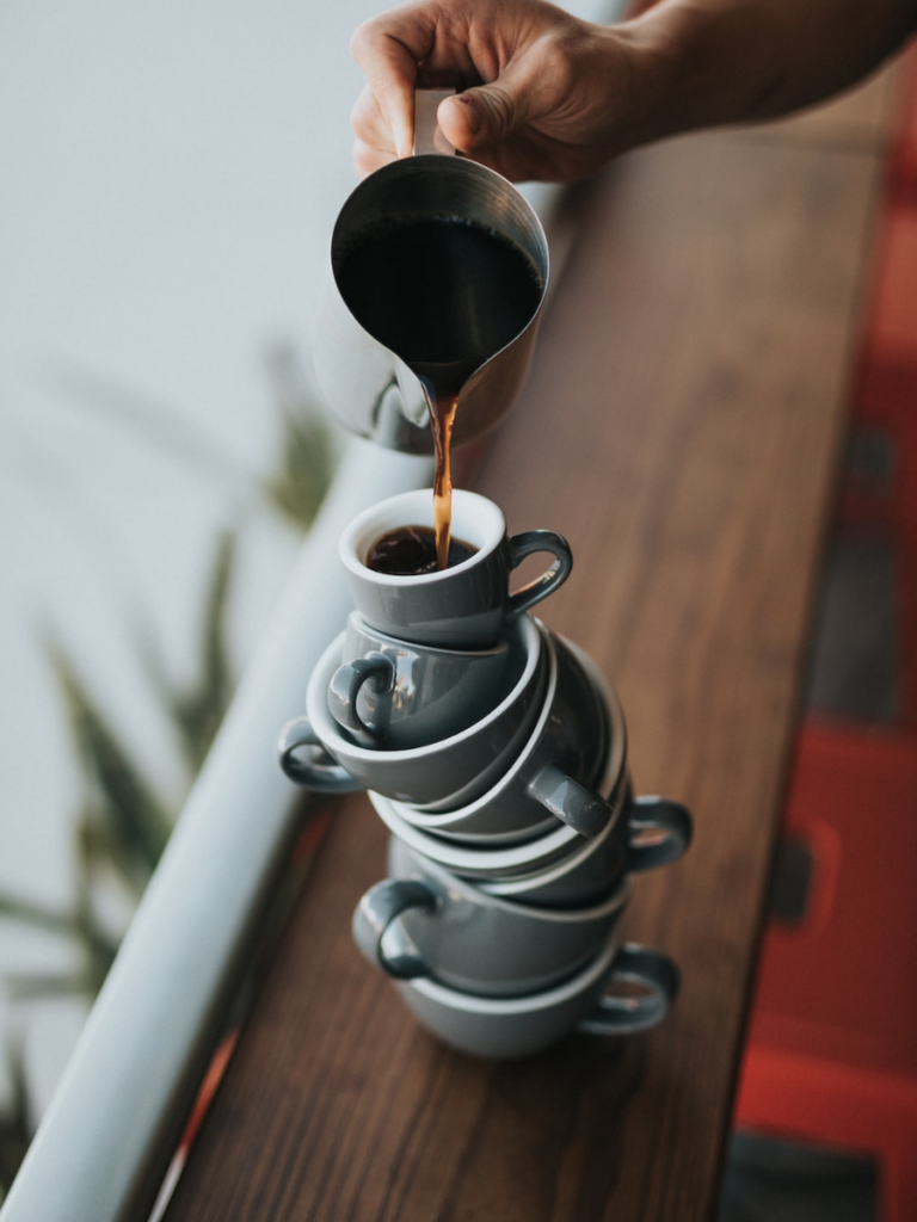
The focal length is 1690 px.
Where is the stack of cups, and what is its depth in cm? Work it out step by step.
Position in the image: (485, 790)
Opposite edges: (397, 497), (558, 1038)
Span in the image = sqrt((558 - 397)**2 + (1038 - 497)**2) = 564 px
Actual span ~ 21.0 cm
Distance = focal length * actual span / span in the image = 1690 * 21.0 / 564 = 62.9 cm
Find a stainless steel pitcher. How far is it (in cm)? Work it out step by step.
Position in the image: (376, 365)
Opposite edges: (392, 449), (450, 92)
Span in the image = sqrt((450 - 392)**2 + (449 - 92)**2) = 362 px
Actual span ~ 13.3 cm
Distance = focal length * actual span / span in the image = 1690 * 13.3 / 362 = 62.1 cm
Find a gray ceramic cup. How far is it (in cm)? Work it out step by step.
Position in the image: (555, 851)
Opposite edges: (389, 863), (688, 846)
Span in the image = sqrt((688 - 389)**2 + (863 - 846)**2) = 299 px
Actual span ~ 11.5 cm
Distance = focal length * actual span / span in the image = 1690 * 11.5 / 299 = 65.0 cm
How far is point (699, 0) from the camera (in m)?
0.834
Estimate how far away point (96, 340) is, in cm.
92.4
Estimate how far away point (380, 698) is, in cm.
59.2
